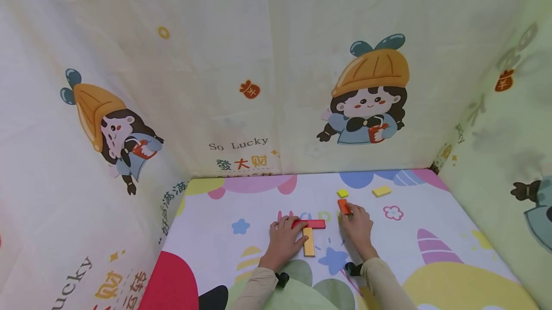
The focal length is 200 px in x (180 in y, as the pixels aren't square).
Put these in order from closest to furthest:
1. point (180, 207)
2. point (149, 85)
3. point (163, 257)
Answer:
point (149, 85) → point (163, 257) → point (180, 207)

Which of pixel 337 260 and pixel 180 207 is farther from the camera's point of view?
pixel 180 207

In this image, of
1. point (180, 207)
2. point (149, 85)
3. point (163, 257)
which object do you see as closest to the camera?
point (149, 85)

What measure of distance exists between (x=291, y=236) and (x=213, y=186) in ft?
1.32

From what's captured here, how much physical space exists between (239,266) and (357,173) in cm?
56.5

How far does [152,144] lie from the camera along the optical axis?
0.73 m

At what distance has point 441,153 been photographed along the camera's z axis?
770 mm

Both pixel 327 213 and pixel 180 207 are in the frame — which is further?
pixel 180 207

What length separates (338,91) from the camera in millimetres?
582

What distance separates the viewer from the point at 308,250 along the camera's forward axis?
598 mm

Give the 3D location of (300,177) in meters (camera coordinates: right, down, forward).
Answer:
(0.098, 0.103, 0.812)

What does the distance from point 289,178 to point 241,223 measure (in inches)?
10.34

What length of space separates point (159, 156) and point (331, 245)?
2.282ft

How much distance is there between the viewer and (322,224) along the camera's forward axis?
654 mm

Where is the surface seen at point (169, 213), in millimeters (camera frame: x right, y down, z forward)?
(-472, 285, 875)

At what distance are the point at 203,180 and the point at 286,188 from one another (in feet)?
1.18

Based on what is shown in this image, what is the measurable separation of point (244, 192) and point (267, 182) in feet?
0.34

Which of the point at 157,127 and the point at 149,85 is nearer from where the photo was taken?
the point at 149,85

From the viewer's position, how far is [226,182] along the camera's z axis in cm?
82.8

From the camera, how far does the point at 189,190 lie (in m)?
0.80

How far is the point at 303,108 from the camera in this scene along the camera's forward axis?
627 millimetres

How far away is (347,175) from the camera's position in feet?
2.64

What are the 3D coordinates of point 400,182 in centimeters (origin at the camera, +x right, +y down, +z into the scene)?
(47.0, 11.8, 75.6)
